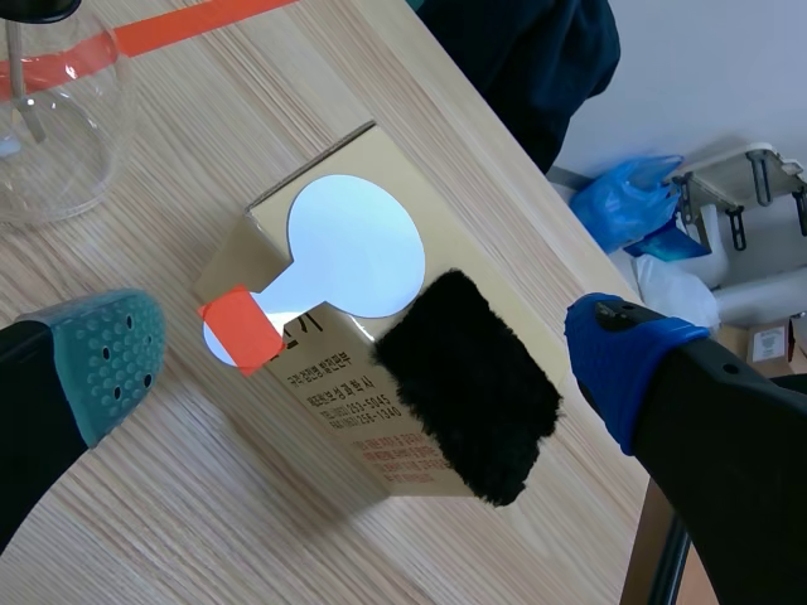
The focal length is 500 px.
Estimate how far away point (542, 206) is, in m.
0.491
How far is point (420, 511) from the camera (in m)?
0.310
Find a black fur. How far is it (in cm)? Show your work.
Position in the image: (469, 378)
Edges: (411, 307), (532, 463)
Apparent size = sqrt((532 - 411)^2 + (463 - 307)^2) = 197 px
Actual size ≈ 9.2 cm
Depth = focal length * actual size / apparent size = 500 * 9.2 / 197 = 23.4 cm
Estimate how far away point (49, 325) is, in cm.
7.7
